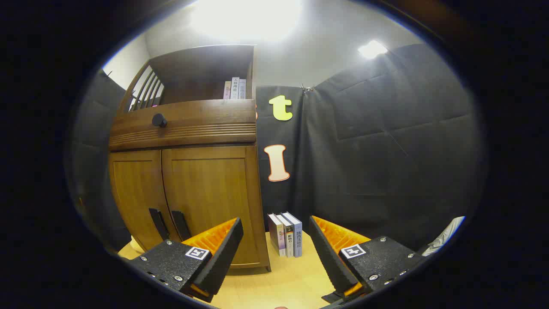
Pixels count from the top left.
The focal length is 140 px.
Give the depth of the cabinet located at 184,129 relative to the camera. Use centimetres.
About 29.0 centimetres

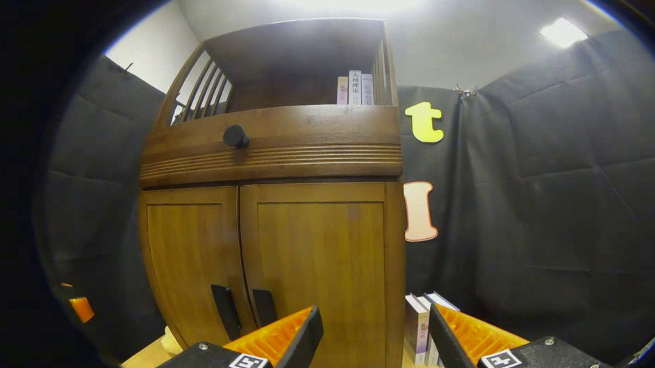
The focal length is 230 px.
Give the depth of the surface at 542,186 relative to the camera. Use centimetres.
About 49.0 centimetres

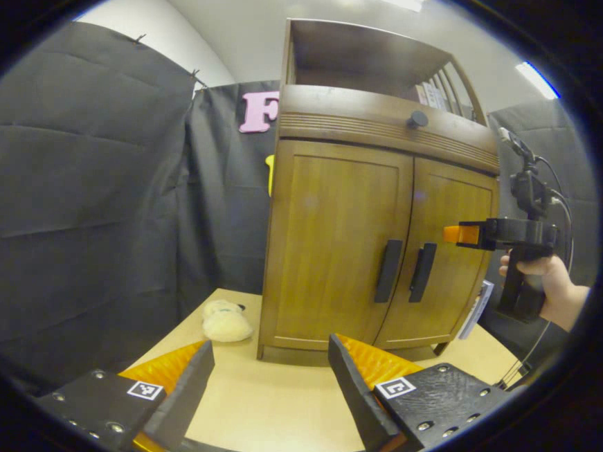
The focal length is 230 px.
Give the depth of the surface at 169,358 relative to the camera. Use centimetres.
About 8.0 centimetres

